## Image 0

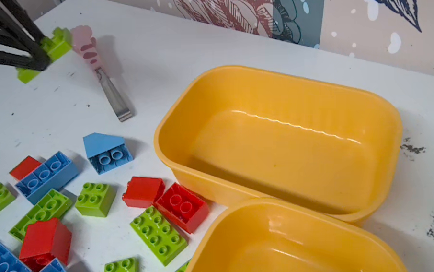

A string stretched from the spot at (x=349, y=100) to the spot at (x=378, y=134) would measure 0.048 m.
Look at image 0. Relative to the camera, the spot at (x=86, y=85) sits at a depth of 0.567 m.
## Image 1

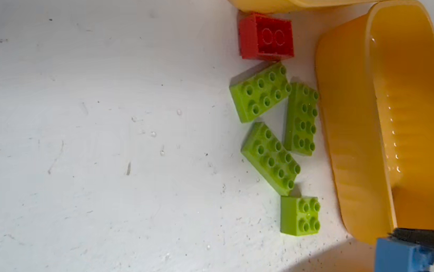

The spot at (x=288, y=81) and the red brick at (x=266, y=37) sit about 0.059 m from each other.
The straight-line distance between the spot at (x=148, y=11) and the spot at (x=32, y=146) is 0.120 m.
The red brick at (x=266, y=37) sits 0.310 m from the camera.
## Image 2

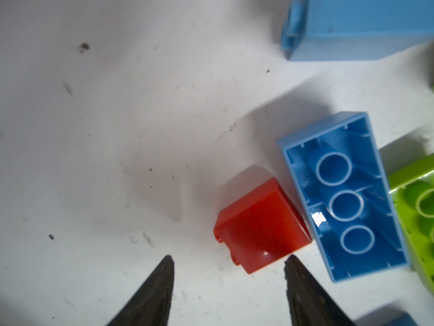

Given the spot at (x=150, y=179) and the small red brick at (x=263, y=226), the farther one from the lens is the spot at (x=150, y=179).
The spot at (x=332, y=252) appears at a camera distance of 0.087 m.
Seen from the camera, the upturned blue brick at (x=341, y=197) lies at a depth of 0.078 m.
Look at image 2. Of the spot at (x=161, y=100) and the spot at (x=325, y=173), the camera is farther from the spot at (x=161, y=100).
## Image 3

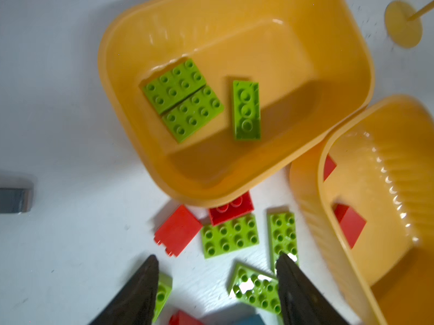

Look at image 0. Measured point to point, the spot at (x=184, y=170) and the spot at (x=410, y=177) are 0.249 m apart.
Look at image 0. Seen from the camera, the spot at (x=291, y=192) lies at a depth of 0.354 m.
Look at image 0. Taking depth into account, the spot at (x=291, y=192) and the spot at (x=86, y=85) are 0.389 m apart.
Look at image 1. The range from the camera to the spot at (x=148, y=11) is 0.257 m.
